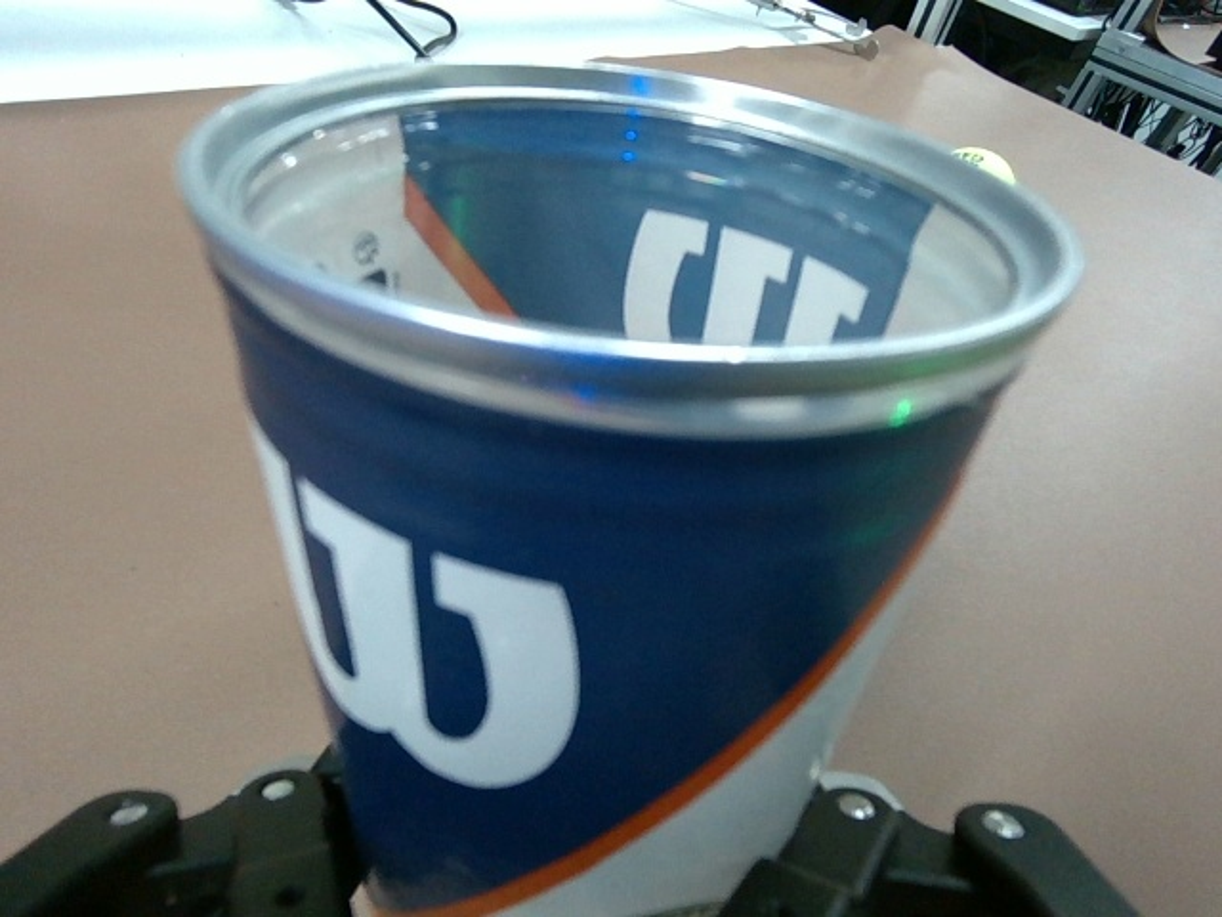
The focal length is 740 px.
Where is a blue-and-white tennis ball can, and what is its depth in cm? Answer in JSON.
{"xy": [631, 362], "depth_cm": 6.2}
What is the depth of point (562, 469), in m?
0.067
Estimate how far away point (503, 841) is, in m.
0.090
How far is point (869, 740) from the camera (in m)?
0.260
